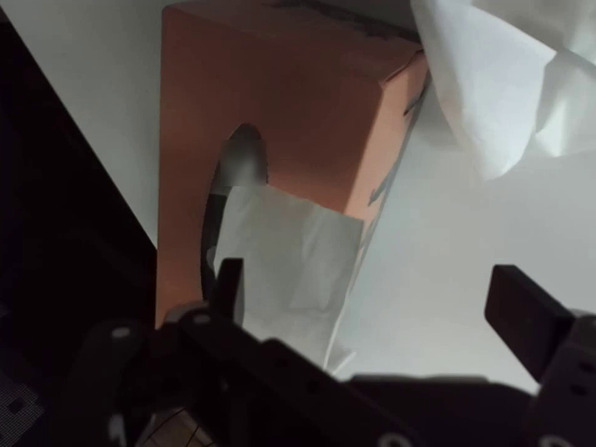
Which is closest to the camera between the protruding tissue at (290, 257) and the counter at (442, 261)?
protruding tissue

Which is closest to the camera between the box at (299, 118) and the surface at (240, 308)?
surface at (240, 308)

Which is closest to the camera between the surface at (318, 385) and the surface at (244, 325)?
surface at (318, 385)

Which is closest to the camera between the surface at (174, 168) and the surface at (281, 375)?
surface at (281, 375)

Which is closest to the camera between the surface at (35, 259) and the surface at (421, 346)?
surface at (421, 346)

